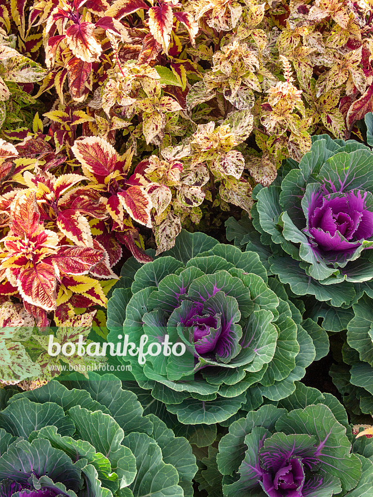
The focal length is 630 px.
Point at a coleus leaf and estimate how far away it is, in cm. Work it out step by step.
Position in the image: (77, 259)
Endpoints: (48, 261), (105, 254)
Apparent size = √((105 − 48)² + (261 − 254)²) = 57 px
Real size ≈ 8.4 cm
Depth = focal length × real size / apparent size = 630 × 8.4 / 57 = 92.8 cm
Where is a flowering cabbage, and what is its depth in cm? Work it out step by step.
Position in the image: (211, 330)
Endpoints: (122, 284), (301, 376)
Apparent size = √((301 − 122)² + (376 − 284)²) = 201 px
Real size ≈ 32.0 cm
Depth = focal length × real size / apparent size = 630 × 32.0 / 201 = 100.3 cm
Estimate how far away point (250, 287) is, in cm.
101.9
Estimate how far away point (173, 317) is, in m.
1.011
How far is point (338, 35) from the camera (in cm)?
113.1
